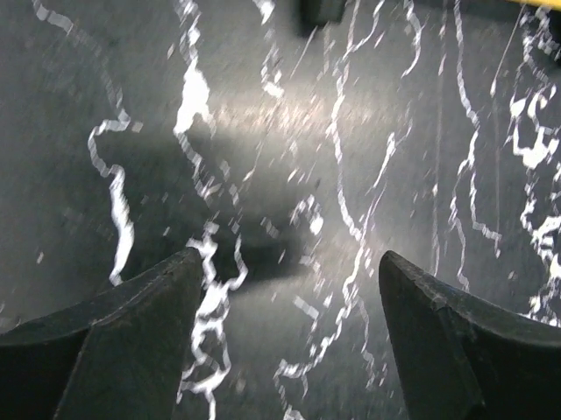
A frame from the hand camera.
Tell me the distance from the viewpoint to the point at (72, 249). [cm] 17.4 centimetres.
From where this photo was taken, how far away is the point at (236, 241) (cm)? 18.7 centimetres.
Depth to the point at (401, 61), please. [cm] 18.9 centimetres.
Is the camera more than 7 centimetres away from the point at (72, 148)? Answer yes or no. Yes.
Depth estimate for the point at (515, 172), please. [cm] 21.1 centimetres.
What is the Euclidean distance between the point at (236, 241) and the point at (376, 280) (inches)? 3.1 inches.
